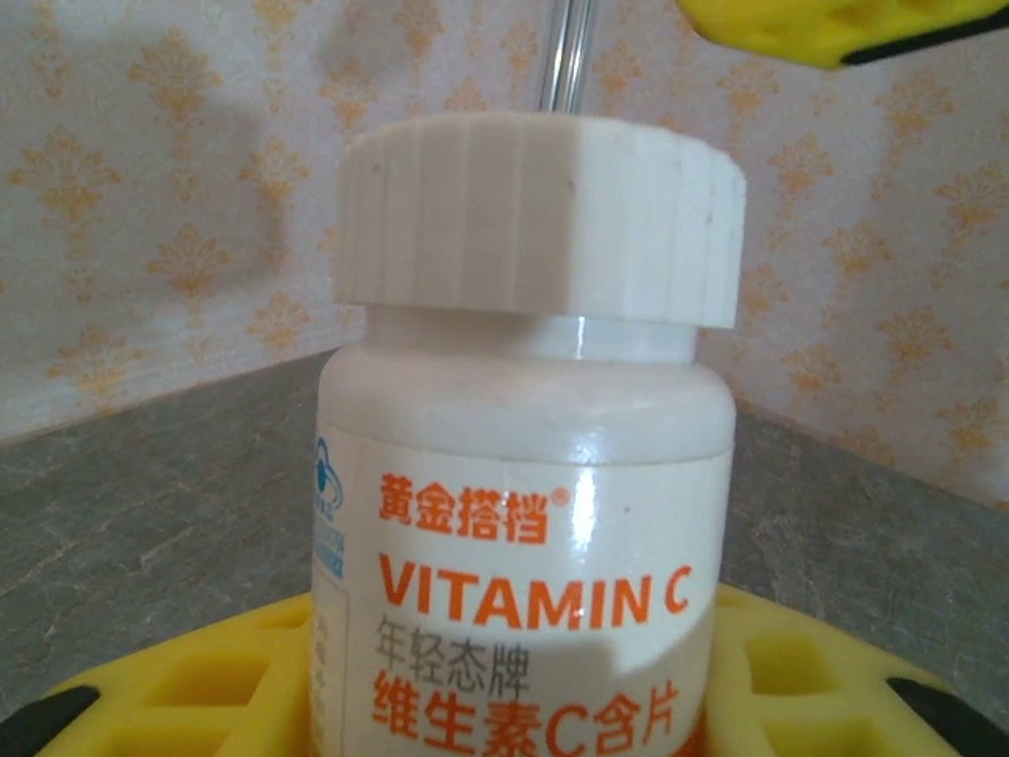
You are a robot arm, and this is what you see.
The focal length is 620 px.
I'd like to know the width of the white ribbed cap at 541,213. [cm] 1.5 centimeters.
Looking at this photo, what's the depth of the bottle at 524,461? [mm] 47 millimeters.
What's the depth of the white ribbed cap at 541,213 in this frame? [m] 0.047 meters.
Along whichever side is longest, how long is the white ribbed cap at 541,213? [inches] 1.5 inches.
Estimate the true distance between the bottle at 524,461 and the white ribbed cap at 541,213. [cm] 1.9 centimeters.
